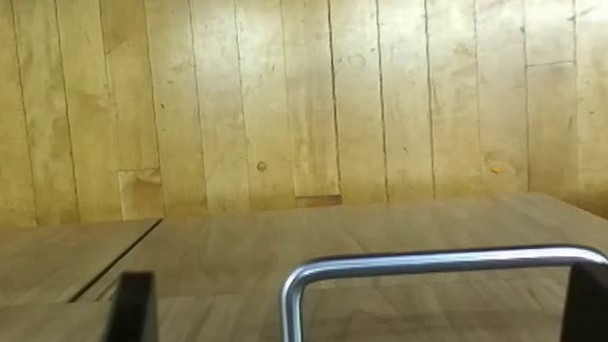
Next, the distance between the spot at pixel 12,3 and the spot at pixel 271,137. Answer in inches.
14.3

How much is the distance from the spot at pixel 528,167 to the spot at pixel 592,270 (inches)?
32.6

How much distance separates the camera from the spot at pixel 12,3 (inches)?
36.8

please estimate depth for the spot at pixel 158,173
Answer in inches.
37.8

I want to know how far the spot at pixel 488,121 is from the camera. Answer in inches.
37.6

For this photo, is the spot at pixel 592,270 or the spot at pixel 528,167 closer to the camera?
spot at pixel 592,270

